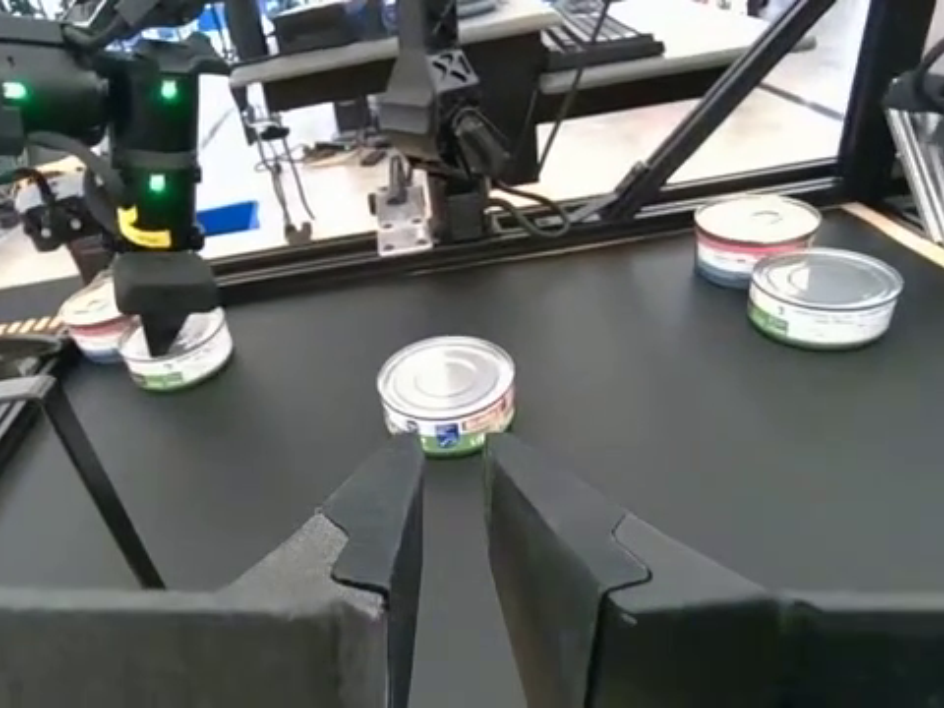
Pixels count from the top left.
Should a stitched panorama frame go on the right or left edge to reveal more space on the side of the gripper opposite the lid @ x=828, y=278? Left.
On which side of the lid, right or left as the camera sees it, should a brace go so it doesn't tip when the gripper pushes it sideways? Right.
